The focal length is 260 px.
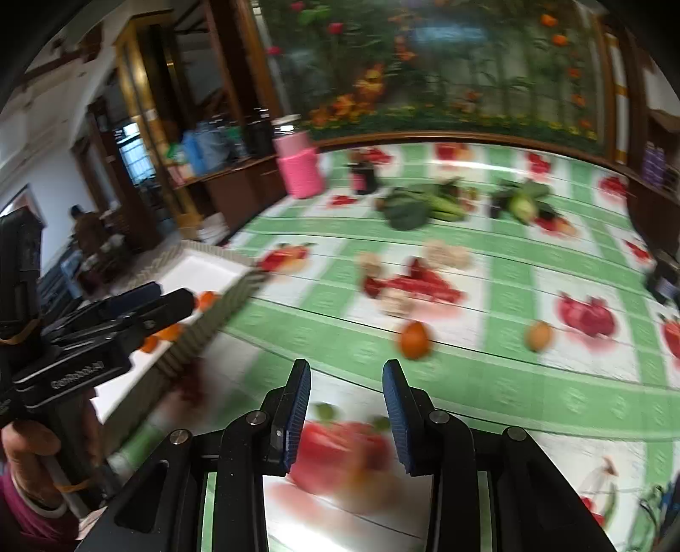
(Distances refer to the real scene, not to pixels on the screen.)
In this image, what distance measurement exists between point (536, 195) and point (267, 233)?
0.474 meters

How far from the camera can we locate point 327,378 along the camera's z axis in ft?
0.706

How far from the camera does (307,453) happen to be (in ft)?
0.551

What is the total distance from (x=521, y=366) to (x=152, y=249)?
4.006 metres

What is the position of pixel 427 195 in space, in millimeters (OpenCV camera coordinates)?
(132, -165, 364)

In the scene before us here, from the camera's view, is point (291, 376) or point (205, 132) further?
point (205, 132)

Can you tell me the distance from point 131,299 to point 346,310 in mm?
207

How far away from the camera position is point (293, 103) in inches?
45.50

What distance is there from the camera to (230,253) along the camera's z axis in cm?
34.2

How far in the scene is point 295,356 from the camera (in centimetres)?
23.9

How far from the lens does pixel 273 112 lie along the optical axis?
1.154 m

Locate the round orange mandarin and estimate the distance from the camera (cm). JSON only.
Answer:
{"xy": [415, 339], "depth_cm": 19.5}

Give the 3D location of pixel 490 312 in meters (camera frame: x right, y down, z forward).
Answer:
(0.143, 0.010, 0.225)

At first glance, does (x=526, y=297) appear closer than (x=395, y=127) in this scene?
Yes

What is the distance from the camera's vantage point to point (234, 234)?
478 mm

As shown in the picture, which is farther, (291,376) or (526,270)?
(526,270)

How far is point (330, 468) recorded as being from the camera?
0.158 meters

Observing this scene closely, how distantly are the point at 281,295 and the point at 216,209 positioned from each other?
2.086m
